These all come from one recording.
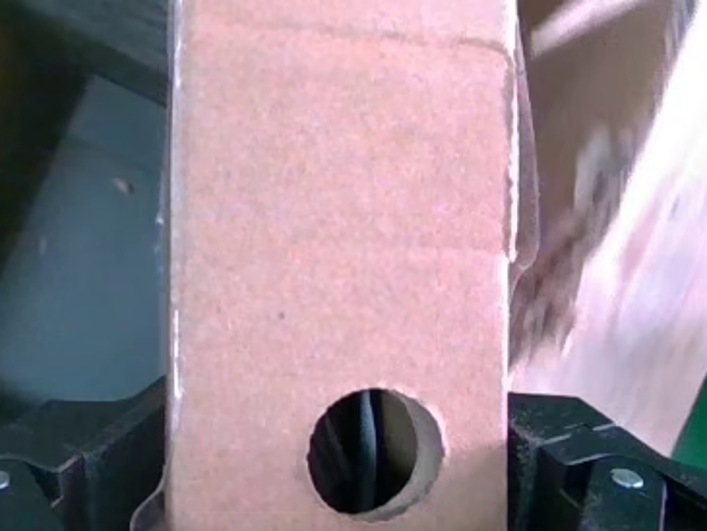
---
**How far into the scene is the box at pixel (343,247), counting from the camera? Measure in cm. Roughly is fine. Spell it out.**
Twelve centimetres

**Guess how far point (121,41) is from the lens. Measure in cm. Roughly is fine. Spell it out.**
Forty-one centimetres

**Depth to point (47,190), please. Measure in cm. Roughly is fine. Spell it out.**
Forty-eight centimetres

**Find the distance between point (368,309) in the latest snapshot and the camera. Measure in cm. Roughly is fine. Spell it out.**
Twelve centimetres

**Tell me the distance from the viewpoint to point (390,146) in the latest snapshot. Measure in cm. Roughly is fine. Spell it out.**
Thirteen centimetres

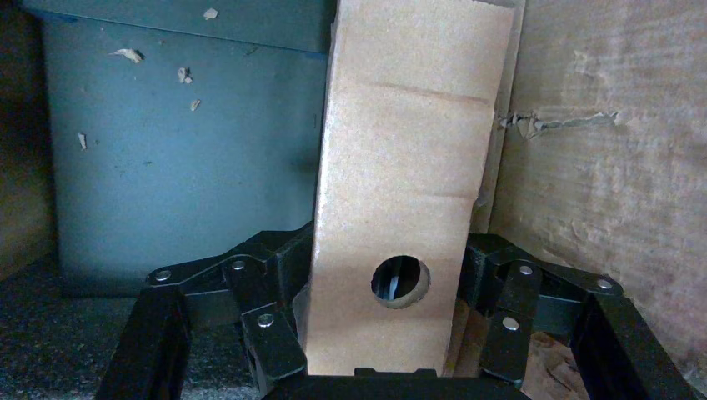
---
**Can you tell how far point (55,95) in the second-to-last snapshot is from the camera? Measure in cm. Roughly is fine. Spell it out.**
Forty-eight centimetres

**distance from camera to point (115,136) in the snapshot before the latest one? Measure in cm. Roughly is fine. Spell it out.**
Forty-eight centimetres

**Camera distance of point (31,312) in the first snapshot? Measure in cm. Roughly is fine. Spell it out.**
Forty-eight centimetres

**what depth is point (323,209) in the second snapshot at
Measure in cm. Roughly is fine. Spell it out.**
Twelve centimetres

